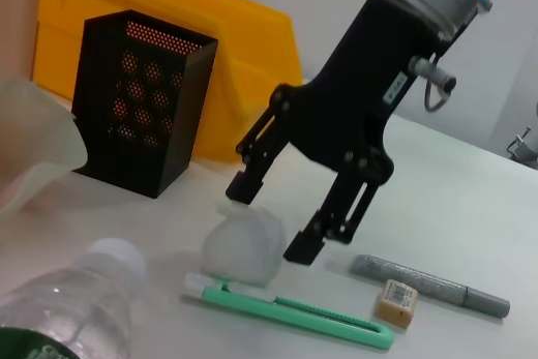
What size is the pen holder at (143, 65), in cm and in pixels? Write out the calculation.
Real size ≈ 12.9 cm
Edges: (115, 184), (154, 19)
Size in pixels = sqrt((154 - 115)^2 + (184 - 19)^2) = 170 px
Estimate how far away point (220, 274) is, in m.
0.38
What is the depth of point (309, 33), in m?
0.92
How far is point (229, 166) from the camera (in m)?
0.55
